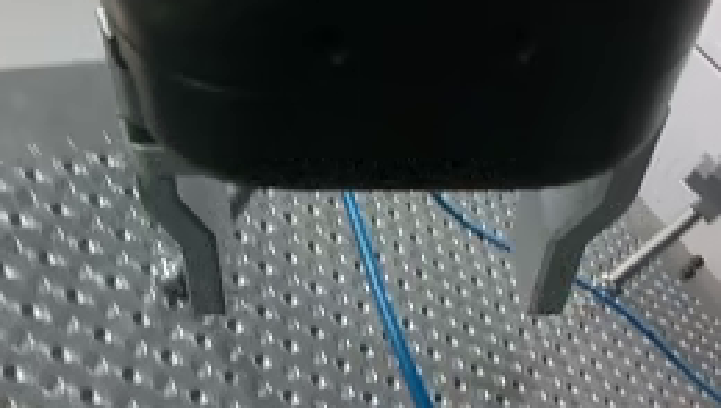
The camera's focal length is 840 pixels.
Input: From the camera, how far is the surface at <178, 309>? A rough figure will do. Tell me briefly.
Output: The scene depth at the surface at <178, 309> is 36 centimeters.
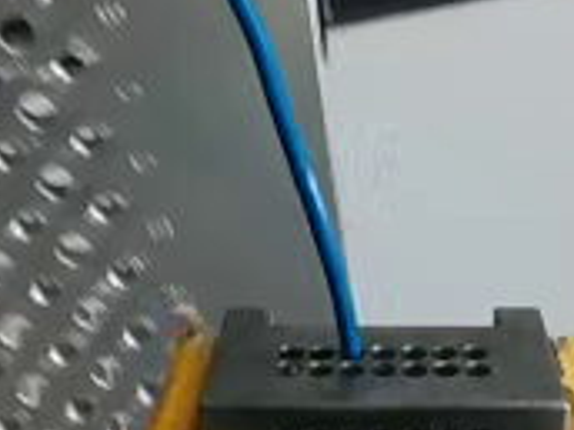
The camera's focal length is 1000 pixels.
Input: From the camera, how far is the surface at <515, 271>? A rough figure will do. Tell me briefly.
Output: The scene depth at the surface at <515, 271> is 110 centimeters.
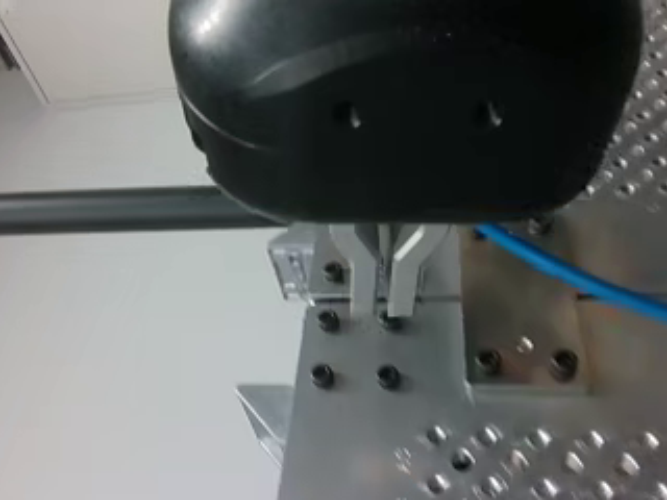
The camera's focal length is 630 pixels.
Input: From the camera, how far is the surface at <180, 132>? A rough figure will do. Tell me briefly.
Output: The scene depth at the surface at <180, 132> is 158 centimeters.
